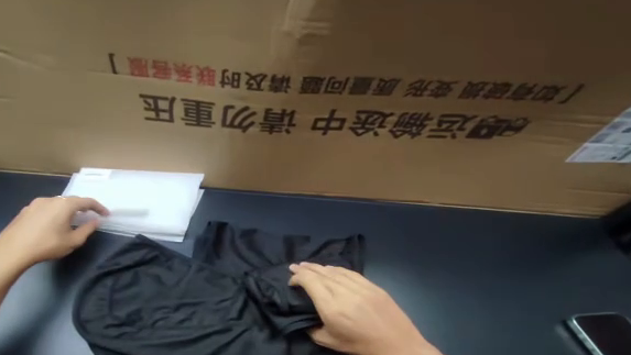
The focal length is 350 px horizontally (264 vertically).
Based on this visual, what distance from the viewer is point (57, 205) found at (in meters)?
0.34

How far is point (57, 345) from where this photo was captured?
31.4 cm

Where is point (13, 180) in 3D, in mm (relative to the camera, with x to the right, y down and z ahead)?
(-493, -9, 509)

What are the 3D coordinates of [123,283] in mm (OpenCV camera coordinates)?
(-221, 158, 356)

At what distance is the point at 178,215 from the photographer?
462 millimetres

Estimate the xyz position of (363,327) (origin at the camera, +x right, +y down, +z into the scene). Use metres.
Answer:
(0.048, 0.181, 0.314)

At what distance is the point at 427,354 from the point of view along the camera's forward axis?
315 mm

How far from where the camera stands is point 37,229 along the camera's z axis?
309mm

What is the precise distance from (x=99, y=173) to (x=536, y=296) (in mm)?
760

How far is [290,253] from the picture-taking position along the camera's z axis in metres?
0.46

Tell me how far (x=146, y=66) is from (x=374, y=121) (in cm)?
27.3

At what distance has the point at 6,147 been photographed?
1.540ft

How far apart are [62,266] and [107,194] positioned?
0.491ft

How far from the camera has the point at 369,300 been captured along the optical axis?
34.3 cm

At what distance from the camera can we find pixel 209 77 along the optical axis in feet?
1.36

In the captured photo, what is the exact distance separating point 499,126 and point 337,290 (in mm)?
352
